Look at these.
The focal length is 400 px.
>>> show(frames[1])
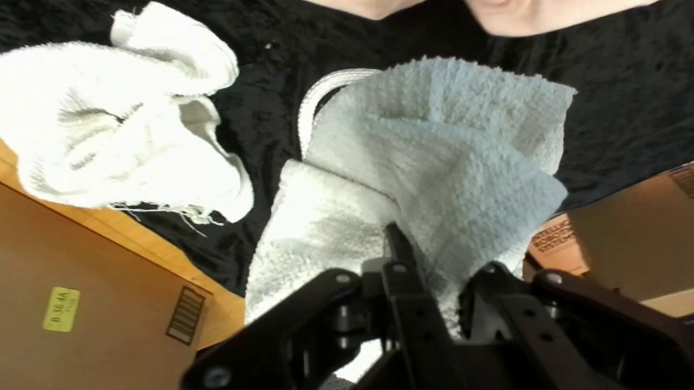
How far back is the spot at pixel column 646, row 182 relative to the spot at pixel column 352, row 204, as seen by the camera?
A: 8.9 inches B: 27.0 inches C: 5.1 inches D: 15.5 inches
B
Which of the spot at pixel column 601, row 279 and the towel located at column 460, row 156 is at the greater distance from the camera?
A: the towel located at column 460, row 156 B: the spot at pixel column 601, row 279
B
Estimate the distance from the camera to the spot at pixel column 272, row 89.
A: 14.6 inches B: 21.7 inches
A
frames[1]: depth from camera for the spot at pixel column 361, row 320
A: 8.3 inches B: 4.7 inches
B
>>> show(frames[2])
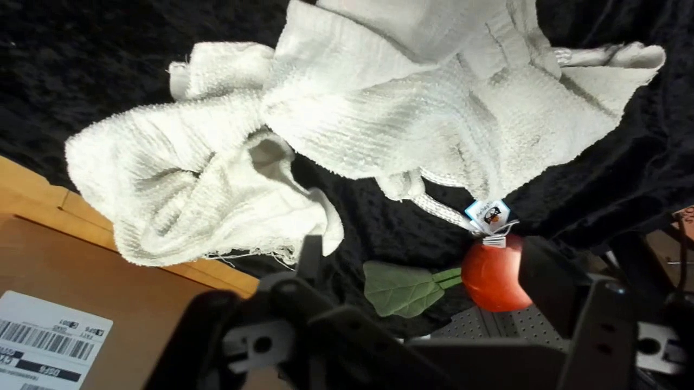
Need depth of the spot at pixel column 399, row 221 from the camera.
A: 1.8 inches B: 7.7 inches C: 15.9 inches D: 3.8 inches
C
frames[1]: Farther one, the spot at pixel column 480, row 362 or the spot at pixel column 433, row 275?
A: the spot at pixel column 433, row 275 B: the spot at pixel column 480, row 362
A
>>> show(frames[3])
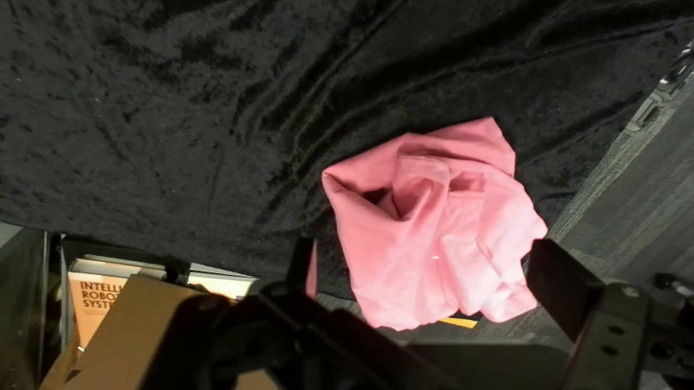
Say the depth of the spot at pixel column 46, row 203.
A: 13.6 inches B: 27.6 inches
A
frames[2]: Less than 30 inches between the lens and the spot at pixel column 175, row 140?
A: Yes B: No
A
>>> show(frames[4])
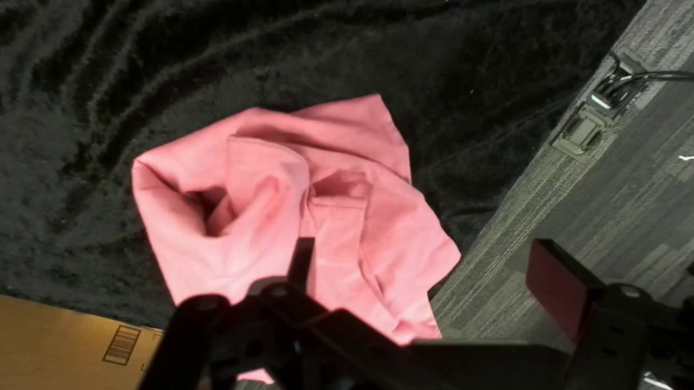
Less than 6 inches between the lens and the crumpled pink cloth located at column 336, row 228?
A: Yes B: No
B
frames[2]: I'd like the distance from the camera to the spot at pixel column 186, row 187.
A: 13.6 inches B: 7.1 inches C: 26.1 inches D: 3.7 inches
A
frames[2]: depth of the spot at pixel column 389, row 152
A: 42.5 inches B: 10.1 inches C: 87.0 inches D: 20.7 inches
B
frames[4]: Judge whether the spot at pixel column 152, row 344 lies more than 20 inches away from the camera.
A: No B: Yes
B
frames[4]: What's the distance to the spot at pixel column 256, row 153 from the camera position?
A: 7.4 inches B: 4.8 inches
A
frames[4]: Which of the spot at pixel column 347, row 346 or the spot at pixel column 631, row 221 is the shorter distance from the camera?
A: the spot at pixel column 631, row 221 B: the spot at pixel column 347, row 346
B
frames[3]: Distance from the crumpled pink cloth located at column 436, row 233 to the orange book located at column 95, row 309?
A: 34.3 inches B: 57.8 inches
A
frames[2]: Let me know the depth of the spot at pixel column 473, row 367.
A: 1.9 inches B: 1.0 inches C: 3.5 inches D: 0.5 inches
C
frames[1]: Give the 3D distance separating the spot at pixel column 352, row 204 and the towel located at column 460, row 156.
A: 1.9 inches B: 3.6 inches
A
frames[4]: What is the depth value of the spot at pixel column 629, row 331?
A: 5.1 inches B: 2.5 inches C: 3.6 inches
C
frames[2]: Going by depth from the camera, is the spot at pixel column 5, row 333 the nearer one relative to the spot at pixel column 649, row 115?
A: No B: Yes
A
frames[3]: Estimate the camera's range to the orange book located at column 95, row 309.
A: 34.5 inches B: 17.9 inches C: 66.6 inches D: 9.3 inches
A
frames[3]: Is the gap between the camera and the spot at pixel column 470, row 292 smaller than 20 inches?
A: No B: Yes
B
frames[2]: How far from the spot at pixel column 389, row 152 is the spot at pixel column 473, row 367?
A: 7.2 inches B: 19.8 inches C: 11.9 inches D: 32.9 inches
A
